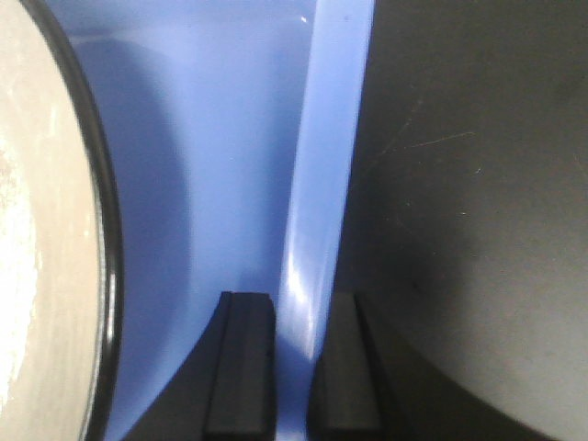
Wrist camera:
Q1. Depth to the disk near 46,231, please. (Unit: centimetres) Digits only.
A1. 13.3

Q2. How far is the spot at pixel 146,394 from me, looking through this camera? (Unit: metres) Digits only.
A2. 0.163

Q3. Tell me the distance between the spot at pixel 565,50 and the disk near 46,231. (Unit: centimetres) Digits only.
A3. 27.9

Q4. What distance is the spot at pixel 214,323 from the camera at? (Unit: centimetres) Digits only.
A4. 9.5

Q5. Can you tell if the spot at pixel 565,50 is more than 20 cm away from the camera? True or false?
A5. true

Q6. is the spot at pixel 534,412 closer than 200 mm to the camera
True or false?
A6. false

